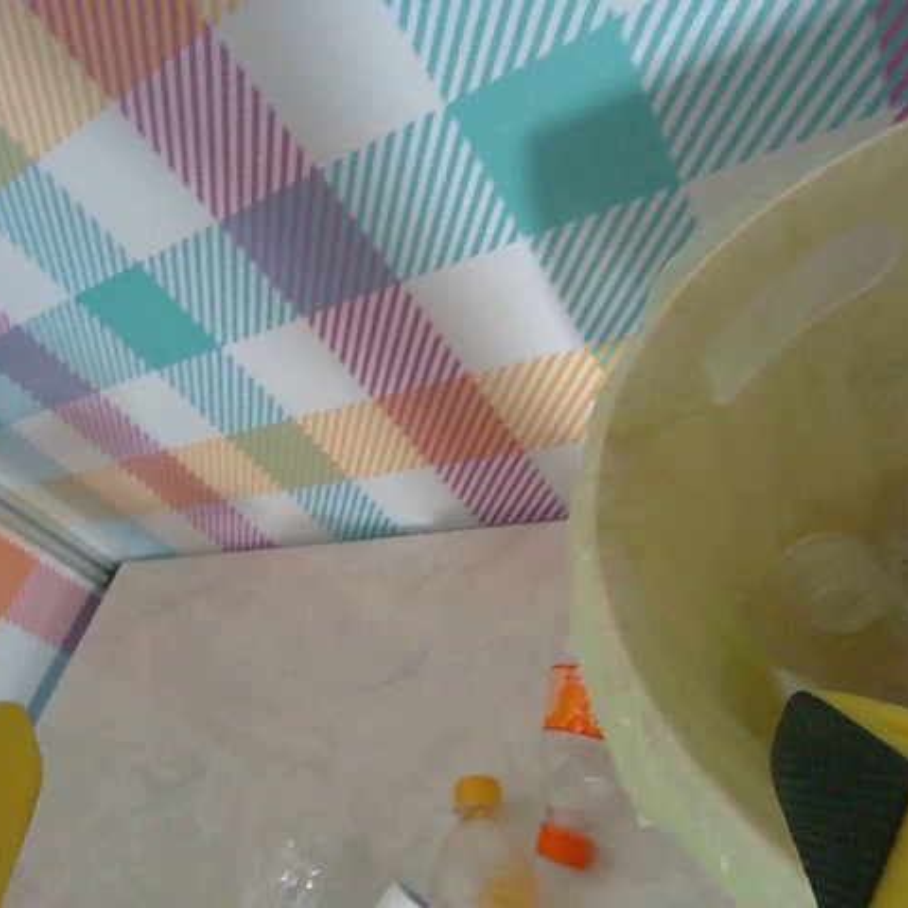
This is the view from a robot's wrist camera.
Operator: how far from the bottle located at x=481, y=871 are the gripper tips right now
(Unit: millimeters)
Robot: 390 millimeters.
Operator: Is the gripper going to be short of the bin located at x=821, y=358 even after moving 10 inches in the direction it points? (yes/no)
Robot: No.
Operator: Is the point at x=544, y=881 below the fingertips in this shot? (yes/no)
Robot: Yes.
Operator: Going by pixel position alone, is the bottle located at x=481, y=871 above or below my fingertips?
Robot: Below.
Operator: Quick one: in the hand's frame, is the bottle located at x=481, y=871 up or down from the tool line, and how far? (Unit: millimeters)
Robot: Down 327 millimeters.
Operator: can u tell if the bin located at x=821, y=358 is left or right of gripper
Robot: Right.
